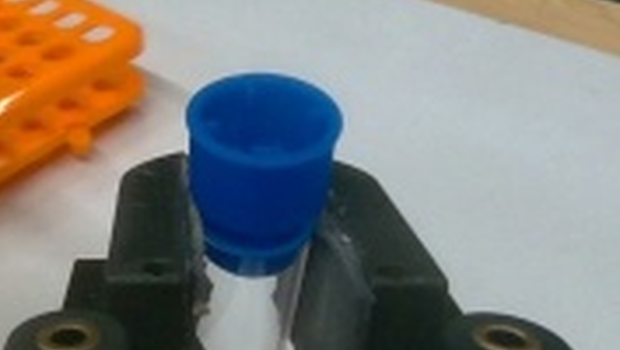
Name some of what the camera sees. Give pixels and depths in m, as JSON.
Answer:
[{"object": "orange rack", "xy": [5, 54], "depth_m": 0.345}, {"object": "blue cap", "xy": [260, 169], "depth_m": 0.066}]

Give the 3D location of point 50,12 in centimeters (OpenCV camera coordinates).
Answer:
(-13.5, -8.5, 38.2)

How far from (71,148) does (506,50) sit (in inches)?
9.45

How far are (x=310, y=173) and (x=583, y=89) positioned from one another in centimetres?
36.9

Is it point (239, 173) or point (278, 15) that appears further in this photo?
point (278, 15)

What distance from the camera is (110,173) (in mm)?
350

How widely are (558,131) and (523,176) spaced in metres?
0.040

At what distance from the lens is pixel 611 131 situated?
1.260 ft

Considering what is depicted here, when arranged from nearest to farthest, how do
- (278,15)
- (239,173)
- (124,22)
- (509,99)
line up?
(239,173) → (124,22) → (509,99) → (278,15)

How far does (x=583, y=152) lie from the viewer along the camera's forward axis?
1.218ft

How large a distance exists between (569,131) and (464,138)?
0.048 m

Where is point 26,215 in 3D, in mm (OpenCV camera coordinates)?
(-127, 18, 327)

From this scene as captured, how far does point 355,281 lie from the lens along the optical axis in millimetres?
77

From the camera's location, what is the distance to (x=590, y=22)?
50.1cm

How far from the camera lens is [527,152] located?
370 mm

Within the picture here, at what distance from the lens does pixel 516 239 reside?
327mm

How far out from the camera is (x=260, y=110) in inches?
2.85
